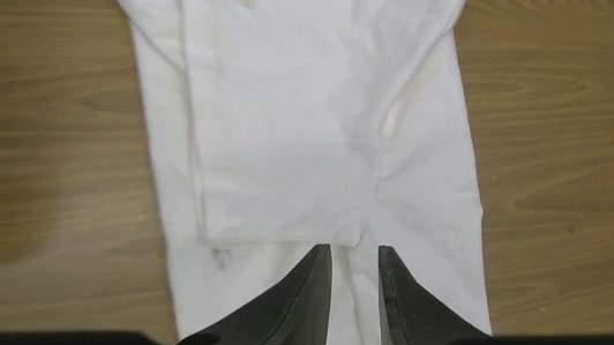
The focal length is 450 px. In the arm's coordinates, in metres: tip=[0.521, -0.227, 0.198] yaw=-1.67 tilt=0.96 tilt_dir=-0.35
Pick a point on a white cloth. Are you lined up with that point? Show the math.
White cloth: pixel (306, 112)
Where the gripper would land if lowered vertically: (280, 236)
Error right in the picture ~ 0.018 m
Error up in the picture ~ 0.086 m
Picture right, in the arm's axes = (cos(yaw), sin(yaw)) = (cos(-1.67), sin(-1.67)) = (-0.099, -0.995)
Picture up, in the arm's axes = (-sin(yaw), cos(yaw)) = (0.995, -0.099)
Move = error right * picture right + error up * picture up = 0.018 * (-0.099, -0.995) + 0.086 * (0.995, -0.099) = (0.084, -0.026) m
Goal = tip + move = (0.521, -0.227) + (0.084, -0.026) = (0.605, -0.253) m
Distance to move = sqrt(0.084**2 + (-0.026)**2) = 0.088 m
Lined up (within 0.02 m)? 0.088 >= 0.02, so no
